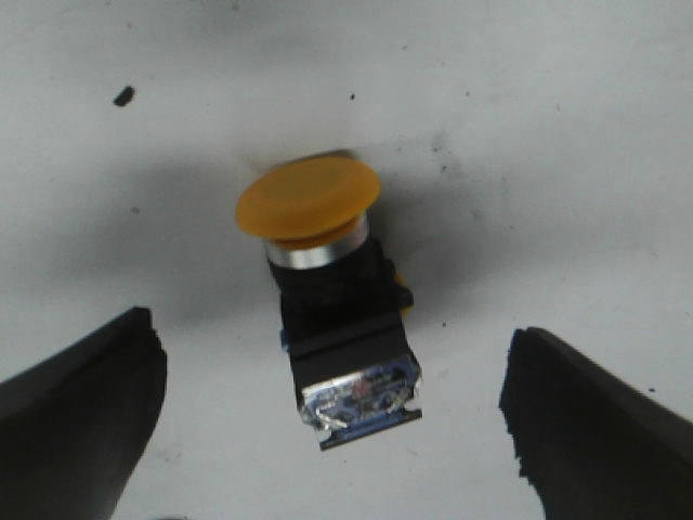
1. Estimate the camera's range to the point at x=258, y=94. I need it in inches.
Roughly 5.8 in.
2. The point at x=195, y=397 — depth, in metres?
That's 0.176 m.
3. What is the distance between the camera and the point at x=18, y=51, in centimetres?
It's roughly 13.3 cm from the lens.
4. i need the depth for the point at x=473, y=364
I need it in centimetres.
Depth: 19.3 cm.
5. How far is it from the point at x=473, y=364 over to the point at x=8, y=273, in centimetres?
Roughly 15.2 cm in a straight line.
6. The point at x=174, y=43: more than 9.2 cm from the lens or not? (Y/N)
Y.
